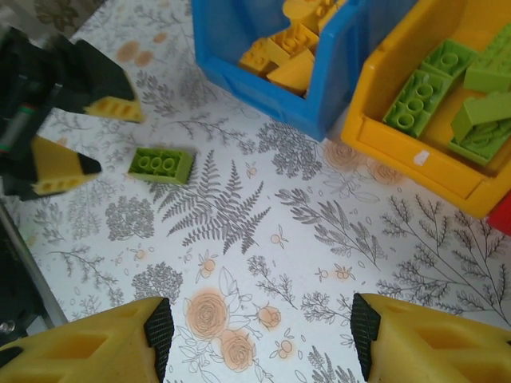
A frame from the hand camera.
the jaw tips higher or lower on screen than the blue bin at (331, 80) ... lower
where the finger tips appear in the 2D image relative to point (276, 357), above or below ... above
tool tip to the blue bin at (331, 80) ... 0.19 m
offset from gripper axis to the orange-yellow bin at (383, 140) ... 0.10 m right; 0.01 m up
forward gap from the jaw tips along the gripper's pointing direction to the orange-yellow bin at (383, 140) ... 0.16 m
